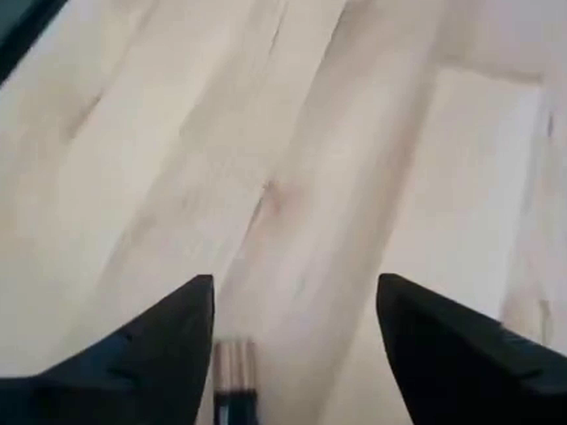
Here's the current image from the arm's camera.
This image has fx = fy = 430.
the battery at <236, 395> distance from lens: 12.8 centimetres
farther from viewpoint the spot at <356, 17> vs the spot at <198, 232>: The spot at <356, 17>
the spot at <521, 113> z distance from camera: 18.0 centimetres
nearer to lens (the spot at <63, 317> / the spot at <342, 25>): The spot at <63, 317>
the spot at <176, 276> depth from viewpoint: 15.4 centimetres
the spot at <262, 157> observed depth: 17.5 centimetres
